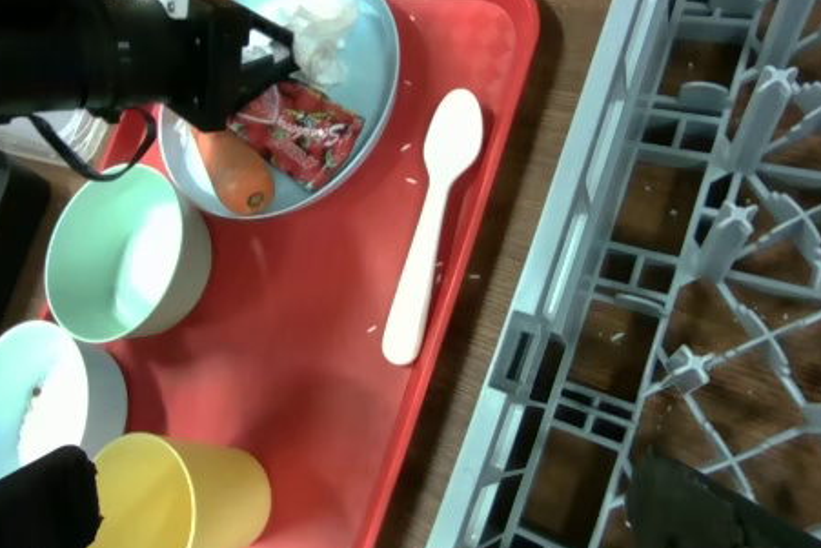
need to line the fingers up with the white spoon at (452,144), which way, left or right? Answer: right
Sideways distance, fingertips to the pale blue plate at (368,91)? Answer: 0.3 centimetres right
vertical distance from gripper axis to the pale blue plate at (368,91) (end-effector frame)? Answer: 1.3 centimetres up
